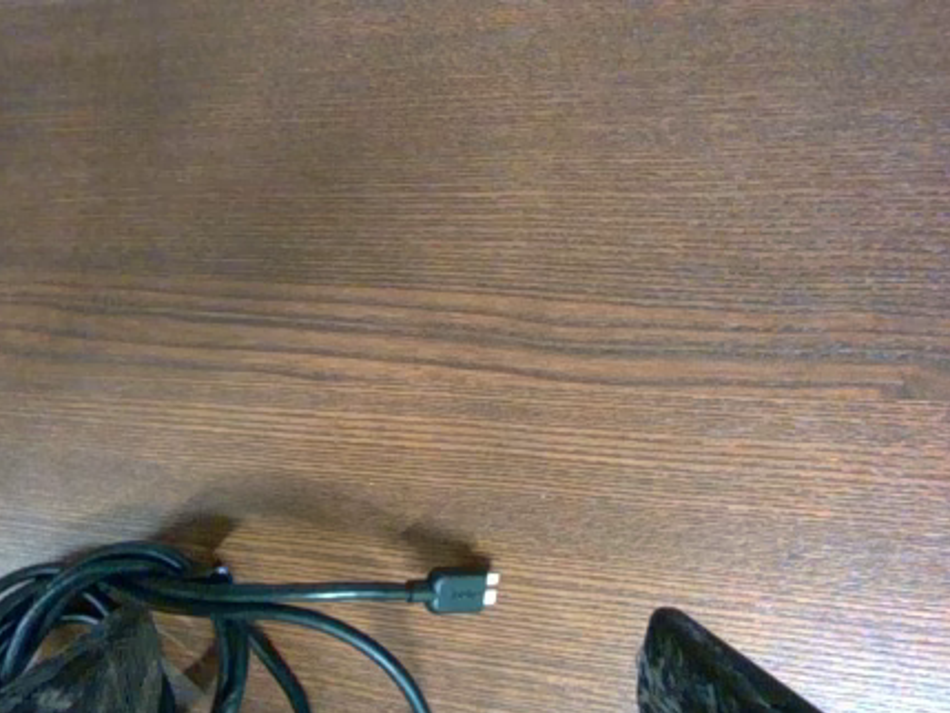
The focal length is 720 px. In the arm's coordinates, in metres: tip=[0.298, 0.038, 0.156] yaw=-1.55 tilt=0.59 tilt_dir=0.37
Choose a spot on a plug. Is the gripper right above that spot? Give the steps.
Plug: pixel (457, 587)
Where the gripper would land: (506, 552)
Error right in the image ≈ -0.015 m
Error up in the image ≈ -0.011 m
Image right, in the arm's axes = (cos(yaw), sin(yaw)) = (cos(-1.55), sin(-1.55)) = (0.021, -1.000)
Image up, in the arm's axes = (-sin(yaw), cos(yaw)) = (1.000, 0.021)
Move = error right * image right + error up * image up = -0.015 * (0.021, -1.000) + (-0.011) * (1.000, 0.021) = (-0.011, 0.015) m
Goal = tip + move = (0.298, 0.038) + (-0.011, 0.015) = (0.287, 0.053) m
Distance to move = sqrt((-0.011)^2 + 0.015^2) = 0.019 m
Lined up (within 0.02 m)? 0.019 < 0.02, so yes
